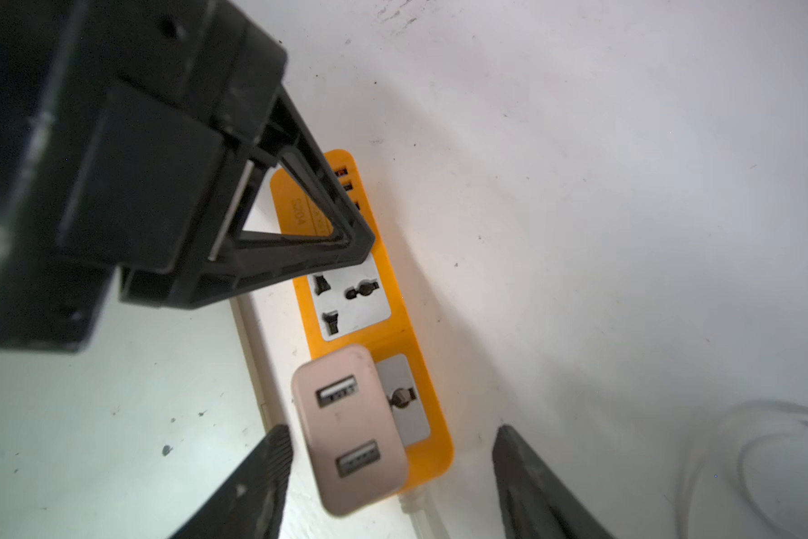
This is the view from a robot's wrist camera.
For the TCP to reach the power strip @ <353, 308>, what translation is needed in the TCP frame, in inches? Use signs: + is right and up and forward.
[-0.6, 0.4, 2.2]

